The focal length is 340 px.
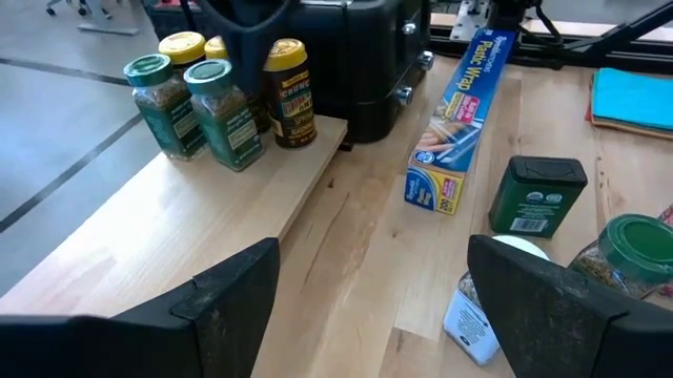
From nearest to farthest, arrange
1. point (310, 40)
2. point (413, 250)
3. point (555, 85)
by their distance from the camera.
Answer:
point (413, 250)
point (310, 40)
point (555, 85)

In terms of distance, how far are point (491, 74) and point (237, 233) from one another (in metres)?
0.379

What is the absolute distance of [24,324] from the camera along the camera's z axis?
35mm

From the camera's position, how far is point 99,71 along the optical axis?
8.556ft

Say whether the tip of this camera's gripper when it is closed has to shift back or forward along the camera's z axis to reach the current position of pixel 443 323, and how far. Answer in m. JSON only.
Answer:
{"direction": "forward", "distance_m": 0.181}

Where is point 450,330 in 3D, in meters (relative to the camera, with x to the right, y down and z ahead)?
(0.091, 0.113, 0.277)

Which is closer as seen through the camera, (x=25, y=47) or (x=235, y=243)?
(x=235, y=243)

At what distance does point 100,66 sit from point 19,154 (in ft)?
3.483

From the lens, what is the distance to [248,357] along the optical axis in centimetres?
8.2

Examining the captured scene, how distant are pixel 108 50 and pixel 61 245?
10.799 feet

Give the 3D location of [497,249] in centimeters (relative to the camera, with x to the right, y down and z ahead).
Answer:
(4.2, 1.5, 9.0)

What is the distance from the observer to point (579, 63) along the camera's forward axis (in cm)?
55.8

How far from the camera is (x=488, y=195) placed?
1.261 ft

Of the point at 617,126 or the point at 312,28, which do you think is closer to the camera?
the point at 312,28

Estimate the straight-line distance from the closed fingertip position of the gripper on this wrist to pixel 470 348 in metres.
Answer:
0.205

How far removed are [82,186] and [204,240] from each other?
182.4 cm

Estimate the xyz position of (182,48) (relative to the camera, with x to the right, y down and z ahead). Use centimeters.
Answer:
(-16.1, -14.7, 34.7)

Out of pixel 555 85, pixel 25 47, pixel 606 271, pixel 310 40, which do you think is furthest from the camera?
pixel 25 47

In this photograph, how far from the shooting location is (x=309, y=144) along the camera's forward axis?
39.6 cm

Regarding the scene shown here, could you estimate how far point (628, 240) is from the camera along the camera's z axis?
21.1 cm

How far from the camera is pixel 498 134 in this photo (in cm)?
45.6

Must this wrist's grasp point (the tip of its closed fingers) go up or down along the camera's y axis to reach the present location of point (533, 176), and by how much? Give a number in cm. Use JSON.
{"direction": "up", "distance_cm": 3.2}

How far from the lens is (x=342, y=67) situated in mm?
385

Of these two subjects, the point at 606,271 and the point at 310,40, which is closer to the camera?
the point at 606,271

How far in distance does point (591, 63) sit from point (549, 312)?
2.144ft

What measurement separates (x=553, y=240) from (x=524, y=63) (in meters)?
0.371

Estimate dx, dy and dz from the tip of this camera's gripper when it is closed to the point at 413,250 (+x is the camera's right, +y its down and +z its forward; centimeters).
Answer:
(6.5, 4.0, 23.3)
